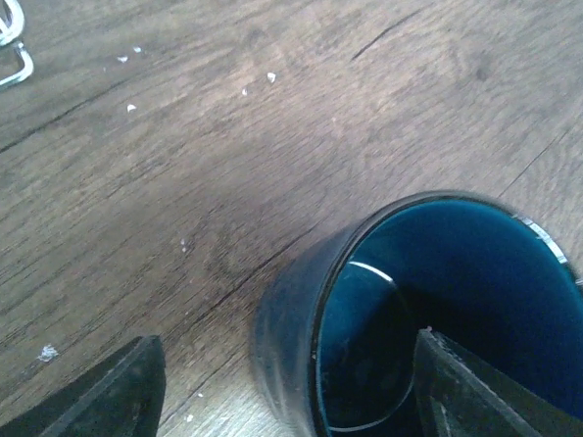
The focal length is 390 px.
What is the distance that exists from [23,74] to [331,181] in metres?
0.14

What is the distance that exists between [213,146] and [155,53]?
5.3 cm

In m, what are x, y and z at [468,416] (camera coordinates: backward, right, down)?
(-0.068, 0.032, 0.035)

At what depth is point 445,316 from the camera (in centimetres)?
15.9

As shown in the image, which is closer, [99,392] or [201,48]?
[99,392]

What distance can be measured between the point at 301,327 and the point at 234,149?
0.362 ft

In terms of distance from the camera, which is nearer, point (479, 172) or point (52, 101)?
point (52, 101)

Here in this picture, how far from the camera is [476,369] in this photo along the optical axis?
71mm

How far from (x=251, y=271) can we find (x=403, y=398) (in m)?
0.09

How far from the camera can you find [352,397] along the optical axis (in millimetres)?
163

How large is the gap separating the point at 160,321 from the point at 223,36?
14.0cm

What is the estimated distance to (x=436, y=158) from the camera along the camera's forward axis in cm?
21.5

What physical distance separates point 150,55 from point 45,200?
8.1 centimetres

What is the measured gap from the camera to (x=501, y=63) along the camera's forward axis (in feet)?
0.82

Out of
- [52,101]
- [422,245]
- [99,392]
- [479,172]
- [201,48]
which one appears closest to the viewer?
[99,392]

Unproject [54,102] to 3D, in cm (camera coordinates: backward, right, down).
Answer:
(-16.0, -10.1, -4.9)

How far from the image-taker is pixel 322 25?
0.21 m

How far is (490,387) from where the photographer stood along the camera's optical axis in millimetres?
64

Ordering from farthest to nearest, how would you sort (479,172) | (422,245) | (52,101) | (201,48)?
(479,172) > (201,48) > (52,101) > (422,245)

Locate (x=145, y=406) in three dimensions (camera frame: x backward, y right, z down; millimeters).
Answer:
(-83, -32, 41)

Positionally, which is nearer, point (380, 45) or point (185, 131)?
point (185, 131)

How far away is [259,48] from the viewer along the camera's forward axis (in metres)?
0.20

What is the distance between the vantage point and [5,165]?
0.490 ft
